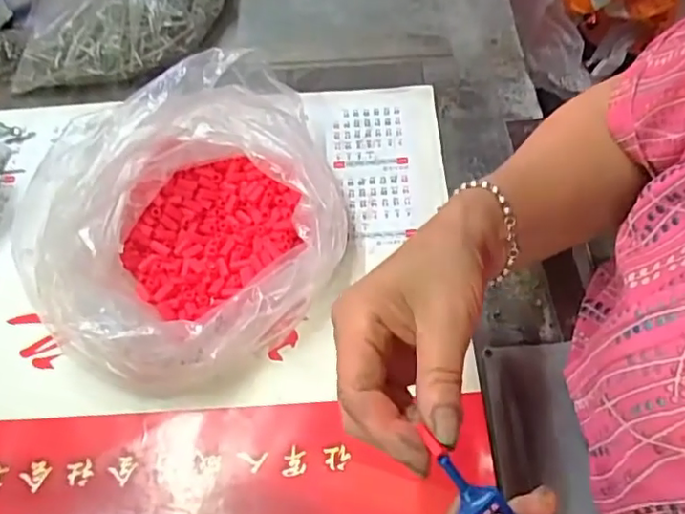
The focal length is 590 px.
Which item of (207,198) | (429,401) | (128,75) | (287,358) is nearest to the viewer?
(429,401)

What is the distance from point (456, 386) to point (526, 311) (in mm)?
189

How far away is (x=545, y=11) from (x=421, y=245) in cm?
87.0

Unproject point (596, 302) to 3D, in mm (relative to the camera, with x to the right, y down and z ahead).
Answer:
(179, 32, 412)

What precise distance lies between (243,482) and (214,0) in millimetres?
434

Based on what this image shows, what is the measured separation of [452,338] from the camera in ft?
0.88

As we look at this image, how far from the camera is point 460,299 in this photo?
27.6 cm

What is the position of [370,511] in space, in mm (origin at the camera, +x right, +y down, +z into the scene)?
(17, 159, 367)

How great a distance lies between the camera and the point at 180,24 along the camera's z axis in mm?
537

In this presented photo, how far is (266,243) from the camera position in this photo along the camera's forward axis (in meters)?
0.45

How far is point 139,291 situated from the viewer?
417 mm

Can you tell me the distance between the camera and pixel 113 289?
385mm

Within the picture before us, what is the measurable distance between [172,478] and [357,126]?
1.028ft

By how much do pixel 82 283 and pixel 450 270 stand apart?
235 millimetres

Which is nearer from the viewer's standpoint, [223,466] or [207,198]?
[223,466]

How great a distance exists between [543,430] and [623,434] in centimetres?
9.4

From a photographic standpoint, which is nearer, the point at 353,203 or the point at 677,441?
the point at 677,441

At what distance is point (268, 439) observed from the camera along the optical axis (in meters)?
0.39

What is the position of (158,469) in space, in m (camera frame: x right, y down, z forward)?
(-0.118, 0.137, 0.380)

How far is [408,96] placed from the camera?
0.52 m

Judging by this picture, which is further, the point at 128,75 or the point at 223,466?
the point at 128,75

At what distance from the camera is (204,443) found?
388mm

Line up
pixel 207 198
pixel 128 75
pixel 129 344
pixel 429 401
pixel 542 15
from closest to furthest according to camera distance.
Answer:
pixel 429 401 < pixel 129 344 < pixel 207 198 < pixel 128 75 < pixel 542 15
